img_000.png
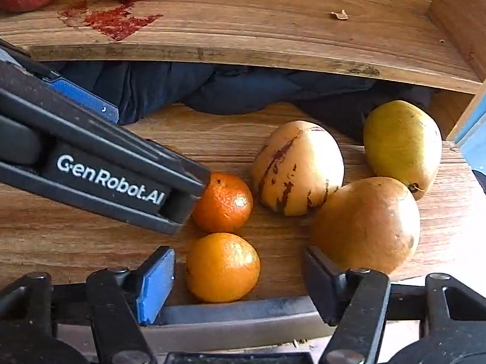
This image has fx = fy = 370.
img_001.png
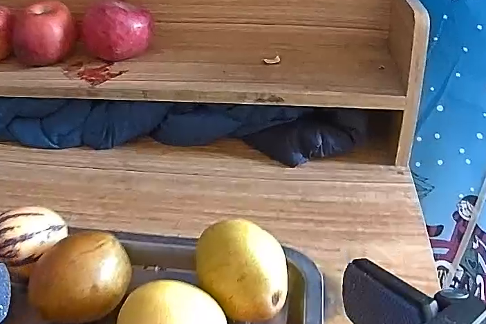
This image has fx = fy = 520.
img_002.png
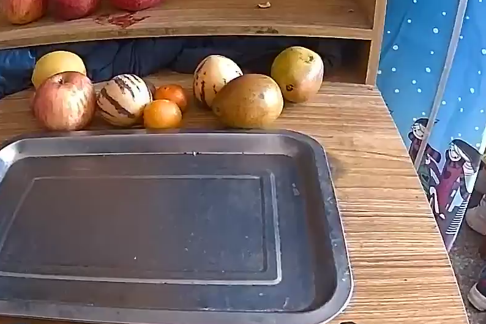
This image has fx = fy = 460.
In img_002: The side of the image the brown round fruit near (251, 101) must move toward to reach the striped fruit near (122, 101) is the left.
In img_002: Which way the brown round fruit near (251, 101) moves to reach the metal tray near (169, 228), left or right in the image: left.
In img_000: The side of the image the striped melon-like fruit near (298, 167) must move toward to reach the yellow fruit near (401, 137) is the right.
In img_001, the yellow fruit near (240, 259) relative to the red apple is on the right.
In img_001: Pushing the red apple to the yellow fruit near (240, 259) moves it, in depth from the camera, closer
